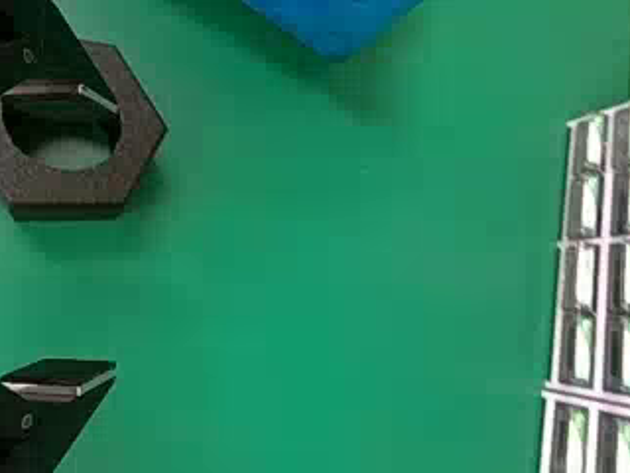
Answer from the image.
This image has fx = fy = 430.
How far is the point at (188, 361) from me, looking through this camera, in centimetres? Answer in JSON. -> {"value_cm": 26.9}
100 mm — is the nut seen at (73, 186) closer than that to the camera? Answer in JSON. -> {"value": false}
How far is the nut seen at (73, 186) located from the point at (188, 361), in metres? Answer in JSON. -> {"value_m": 0.126}
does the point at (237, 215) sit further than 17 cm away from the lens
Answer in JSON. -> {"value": true}
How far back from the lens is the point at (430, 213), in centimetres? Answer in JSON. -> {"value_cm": 39.6}
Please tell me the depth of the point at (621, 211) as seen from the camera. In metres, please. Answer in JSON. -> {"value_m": 0.454}
